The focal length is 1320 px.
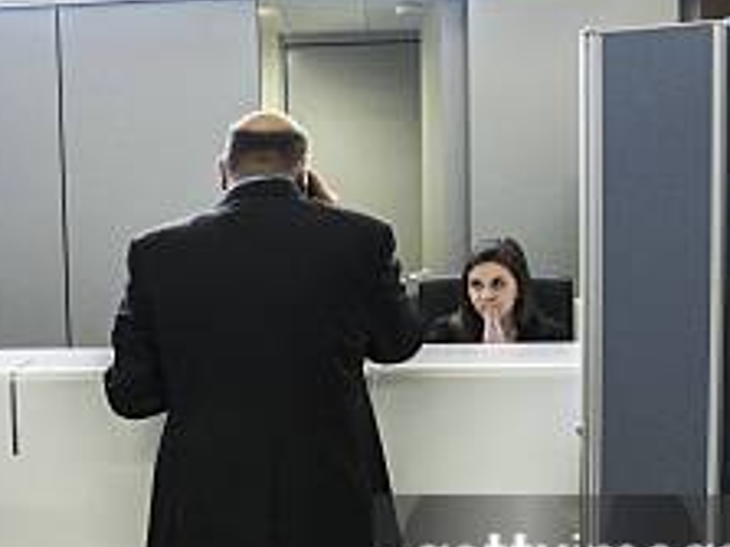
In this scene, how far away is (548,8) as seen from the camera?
506 centimetres

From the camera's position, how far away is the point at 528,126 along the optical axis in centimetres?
514

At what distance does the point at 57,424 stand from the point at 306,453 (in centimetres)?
66

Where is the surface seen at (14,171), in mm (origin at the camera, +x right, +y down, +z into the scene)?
(-1385, -404, 5153)

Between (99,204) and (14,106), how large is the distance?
510mm

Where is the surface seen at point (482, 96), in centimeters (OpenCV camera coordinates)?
(43, -65, 510)

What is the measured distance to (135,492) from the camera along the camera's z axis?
2.74 m

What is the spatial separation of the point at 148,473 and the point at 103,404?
0.17 meters

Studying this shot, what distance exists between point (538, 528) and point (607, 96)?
87 cm

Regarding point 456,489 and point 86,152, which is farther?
point 86,152

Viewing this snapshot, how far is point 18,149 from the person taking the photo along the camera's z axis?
5150mm

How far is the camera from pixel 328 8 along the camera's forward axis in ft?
16.8

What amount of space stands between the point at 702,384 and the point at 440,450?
567mm

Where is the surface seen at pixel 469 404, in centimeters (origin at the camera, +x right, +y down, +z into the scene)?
(21, 27, 276)

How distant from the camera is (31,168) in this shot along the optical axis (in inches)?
203

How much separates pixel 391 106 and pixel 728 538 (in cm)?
316

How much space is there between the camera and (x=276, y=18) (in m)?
5.15

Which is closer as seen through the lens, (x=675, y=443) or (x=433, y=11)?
(x=675, y=443)

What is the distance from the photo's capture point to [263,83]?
514 cm

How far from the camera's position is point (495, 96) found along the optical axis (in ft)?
16.8

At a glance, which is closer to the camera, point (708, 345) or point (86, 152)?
point (708, 345)
